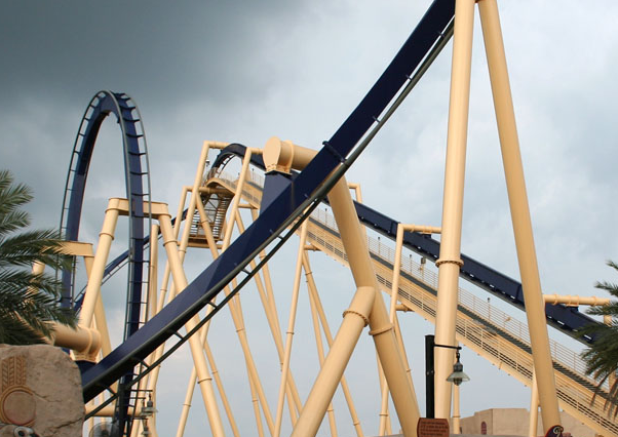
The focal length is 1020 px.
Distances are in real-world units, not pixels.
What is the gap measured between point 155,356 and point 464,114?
22.7 meters

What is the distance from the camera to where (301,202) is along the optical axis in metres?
19.8

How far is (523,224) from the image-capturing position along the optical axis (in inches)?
650

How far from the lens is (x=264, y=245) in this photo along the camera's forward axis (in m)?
20.4

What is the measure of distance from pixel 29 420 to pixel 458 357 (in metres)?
6.34

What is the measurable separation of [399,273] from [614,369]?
10.9m

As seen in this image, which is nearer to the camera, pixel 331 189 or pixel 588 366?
pixel 331 189

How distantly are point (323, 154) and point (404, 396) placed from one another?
4848 mm

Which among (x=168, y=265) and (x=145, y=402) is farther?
(x=168, y=265)

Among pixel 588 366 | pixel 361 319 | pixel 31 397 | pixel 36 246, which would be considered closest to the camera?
pixel 31 397

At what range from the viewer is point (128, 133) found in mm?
31407

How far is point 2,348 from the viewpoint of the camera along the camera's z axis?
859 cm

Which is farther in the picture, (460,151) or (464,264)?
(464,264)

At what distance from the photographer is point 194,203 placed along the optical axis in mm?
34361

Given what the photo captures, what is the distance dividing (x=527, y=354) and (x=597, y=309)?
653 centimetres

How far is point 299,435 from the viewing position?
16468 millimetres

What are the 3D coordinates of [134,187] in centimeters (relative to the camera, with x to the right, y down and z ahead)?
(-531, -94, 3144)

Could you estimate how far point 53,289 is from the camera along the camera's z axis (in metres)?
16.2

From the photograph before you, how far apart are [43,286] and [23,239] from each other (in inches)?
31.3

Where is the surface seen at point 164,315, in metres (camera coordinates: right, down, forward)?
(-3.06, 2.06, 21.64)

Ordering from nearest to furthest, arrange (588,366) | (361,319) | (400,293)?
(361,319) < (588,366) < (400,293)

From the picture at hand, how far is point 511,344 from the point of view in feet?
106

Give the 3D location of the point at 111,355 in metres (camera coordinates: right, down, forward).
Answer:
(-4.41, 3.06, 22.76)
